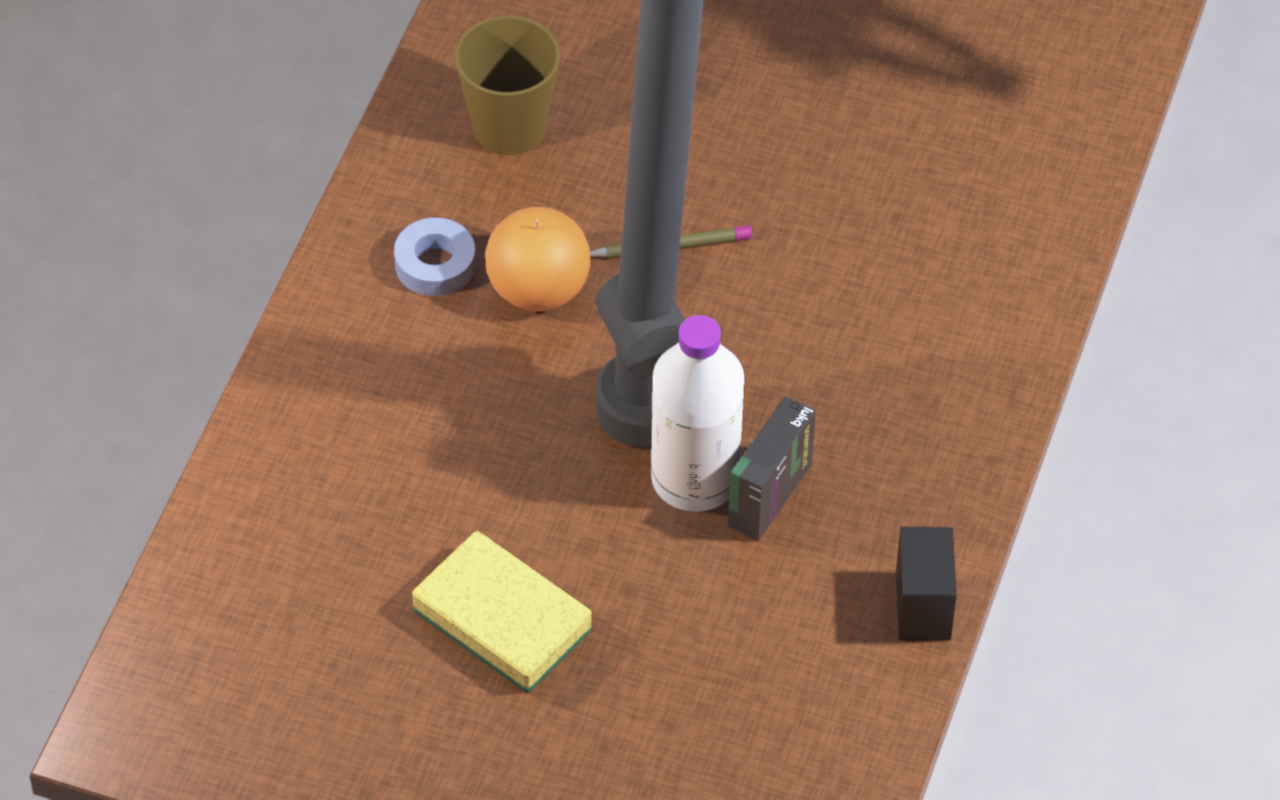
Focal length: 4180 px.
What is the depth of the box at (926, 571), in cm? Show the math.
Actual size: about 8.3 cm
Opposite edges: (926, 527), (926, 639)
Size in pixels = 639 - 527 = 112 px
Depth = focal length * actual size / size in pixels = 4180 * 8.3 / 112 = 309.8 cm
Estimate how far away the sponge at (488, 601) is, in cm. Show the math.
Actual size: about 11.8 cm
Opposite edges: (439, 566), (565, 656)
Size in pixels = sqrt((565 - 439)^2 + (656 - 566)^2) = 155 px
Depth = focal length * actual size / size in pixels = 4180 * 11.8 / 155 = 318.2 cm
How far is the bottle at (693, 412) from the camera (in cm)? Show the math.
Actual size: about 6.6 cm
Opposite edges: (652, 412), (741, 414)
Size in pixels = sqrt((741 - 652)^2 + (414 - 412)^2) = 89 px
Depth = focal length * actual size / size in pixels = 4180 * 6.6 / 89 = 310.0 cm
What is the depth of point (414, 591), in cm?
308.4
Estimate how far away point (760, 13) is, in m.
3.457
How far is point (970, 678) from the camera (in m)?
4.158
